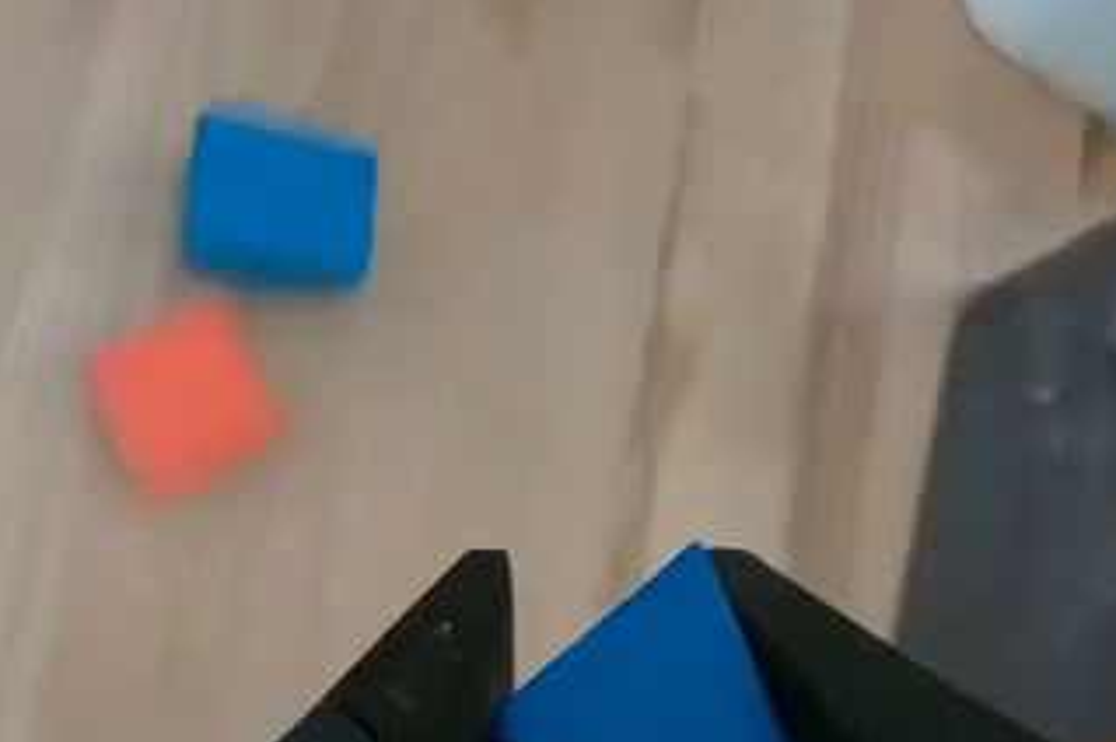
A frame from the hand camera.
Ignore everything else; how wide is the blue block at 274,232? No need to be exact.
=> The physical width of the blue block at 274,232 comes out to 36 mm.
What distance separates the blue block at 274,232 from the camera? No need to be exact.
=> The blue block at 274,232 appears at a camera distance of 217 mm.
